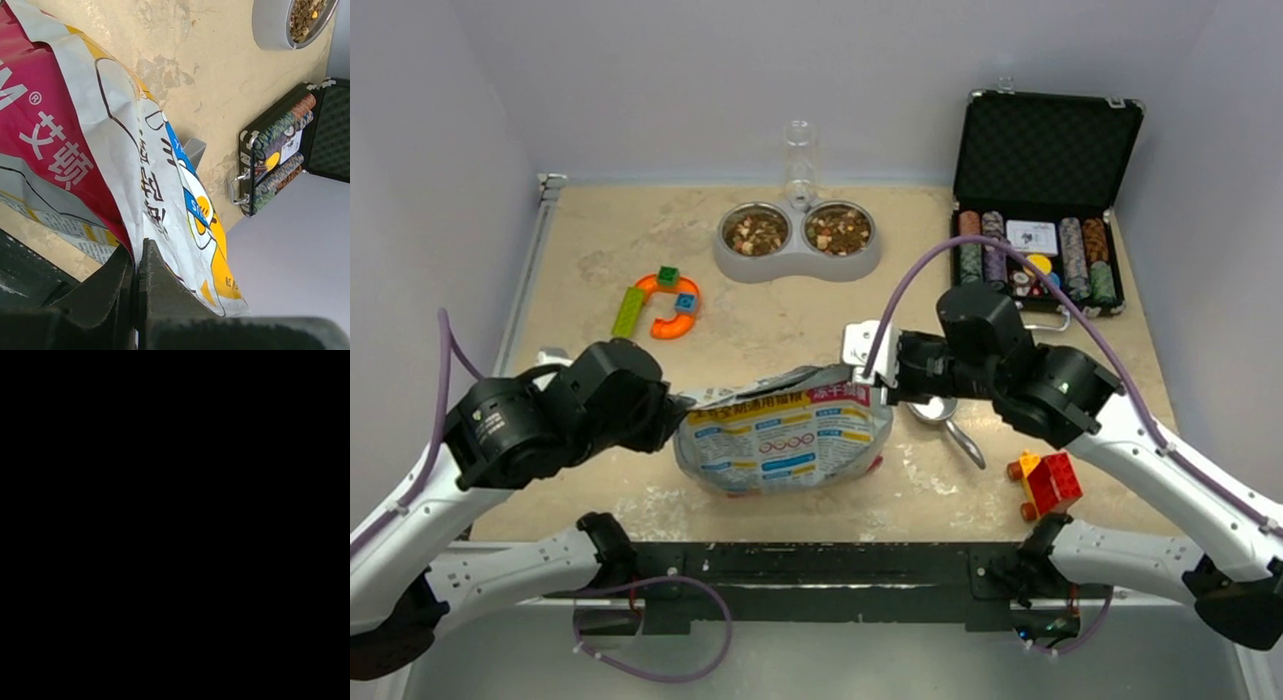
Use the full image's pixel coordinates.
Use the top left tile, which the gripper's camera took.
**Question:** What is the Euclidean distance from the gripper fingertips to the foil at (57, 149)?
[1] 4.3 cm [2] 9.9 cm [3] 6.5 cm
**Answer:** 3

